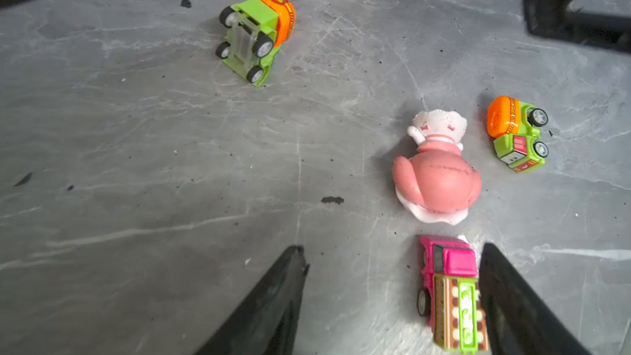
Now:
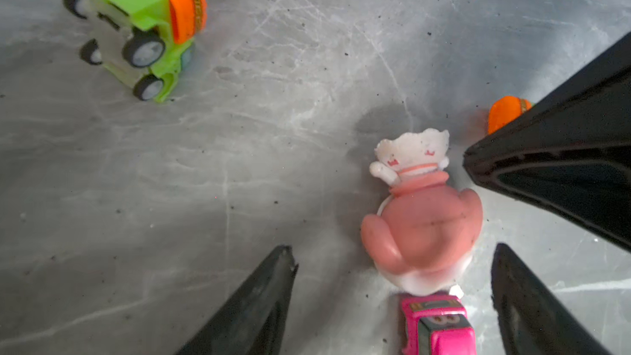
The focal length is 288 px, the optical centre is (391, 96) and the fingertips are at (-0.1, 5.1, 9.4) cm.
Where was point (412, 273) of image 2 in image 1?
[430, 212]
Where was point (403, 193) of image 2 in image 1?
[428, 150]
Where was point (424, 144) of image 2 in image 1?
[448, 120]
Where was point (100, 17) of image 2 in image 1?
[240, 26]
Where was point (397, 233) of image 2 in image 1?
[421, 180]
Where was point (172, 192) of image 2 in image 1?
[264, 146]
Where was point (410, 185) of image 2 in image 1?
[434, 146]
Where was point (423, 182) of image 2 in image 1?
[444, 147]
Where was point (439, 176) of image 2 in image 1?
[455, 147]
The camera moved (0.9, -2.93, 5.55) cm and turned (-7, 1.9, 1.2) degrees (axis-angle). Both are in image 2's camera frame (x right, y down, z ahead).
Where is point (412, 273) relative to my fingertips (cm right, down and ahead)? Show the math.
Match in image 1: (430, 212)
Lens distortion: small
Without the rotation = (430, 212) rotated by (7, -1.9, -1.2) degrees = (421, 172)
Disparity in y = 172 - 273 = -101 px
Pixels from centre = 172 - 96 = 76 px
Depth = (focal length * move down - pixels from centre * move ahead) / disparity = (288 * (-2.93) - 76 * 5.55) / (-101) = (-843.84 - 421.8) / (-101) = -1265.64 / (-101) = 12.5 cm
Right of the camera ≈ 0.9 cm
Down from the camera ≈ 7.2 cm
Offset = (right, down, depth) - fingertips = (0.9, 7.2, 12.5) - (-0.1, 5.1, 9.4) = (1.0, 2.1, 3.1) cm
If I closed now, would that point be between the fingertips? no
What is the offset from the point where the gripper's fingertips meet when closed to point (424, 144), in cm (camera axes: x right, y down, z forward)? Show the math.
Match in image 1: (448, 120)
Lens distortion: small
Without the rotation = (448, 120) rotated by (7, -1.9, -1.2) degrees = (438, 84)
Disparity in y = 84 - 144 = -60 px
Pixels from centre = 84 - 96 = -12 px
Depth = (focal length * move down - pixels from centre * move ahead) / disparity = (288 * (-2.93) - (-12) * 5.55) / (-60) = (-843.84 - (-66.6)) / (-60) = -777.24 / (-60) = 13.0 cm
Right of the camera ≈ 1.5 cm
Down from the camera ≈ 2.0 cm
Offset = (right, down, depth) - fingertips = (1.5, 2.0, 13.0) - (-0.1, 5.1, 9.4) = (1.6, -3.1, 3.6) cm
If I closed now, would that point be between the fingertips? no
